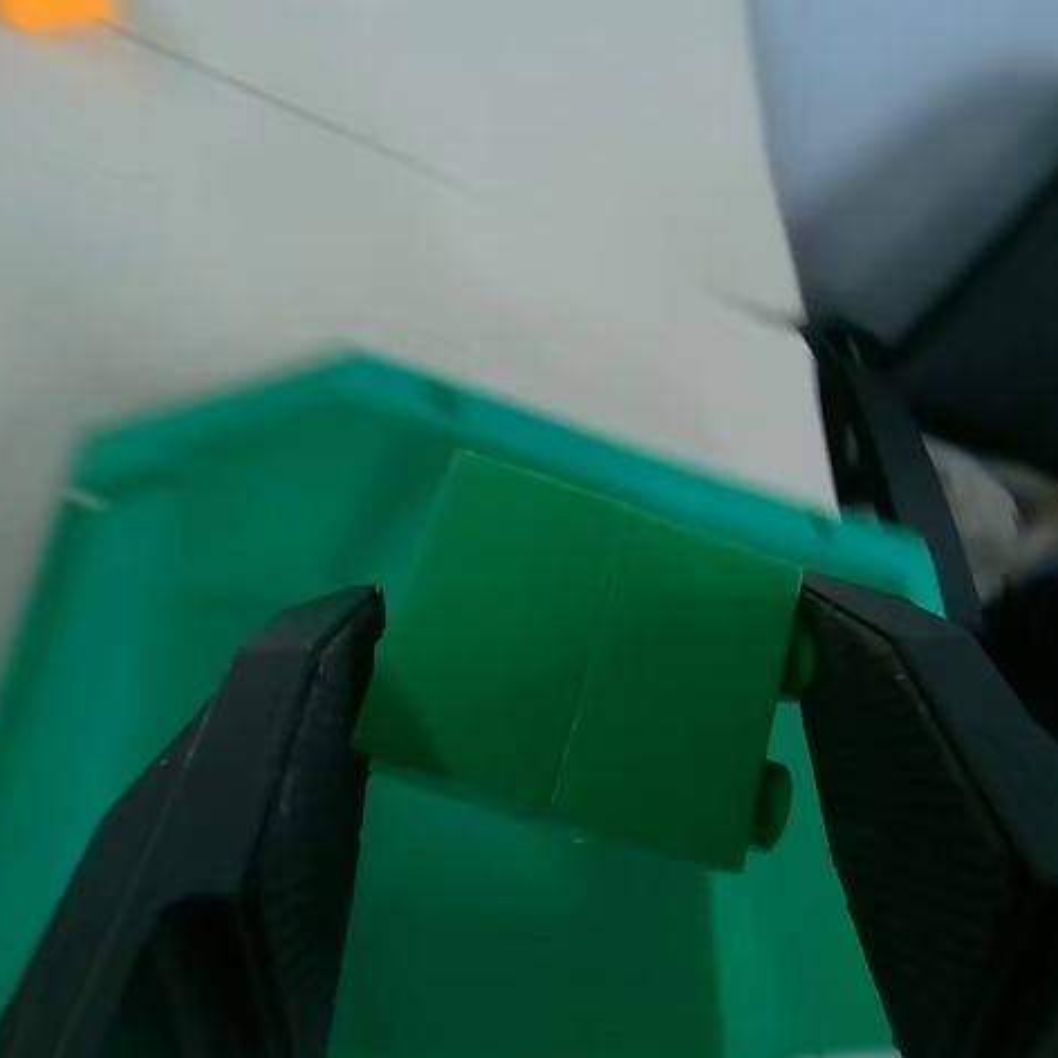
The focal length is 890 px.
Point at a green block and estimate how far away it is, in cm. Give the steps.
Location: (588, 684)
Endpoints: (540, 818), (636, 508)
Span in the image = sqrt((636 - 540)^2 + (818 - 508)^2) = 325 px
Physical span: about 3.3 cm
Depth = focal length * physical span / span in the image = 890 * 3.3 / 325 = 9.0 cm
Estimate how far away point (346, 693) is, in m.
0.086
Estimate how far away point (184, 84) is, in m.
0.299
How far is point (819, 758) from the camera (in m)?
0.092
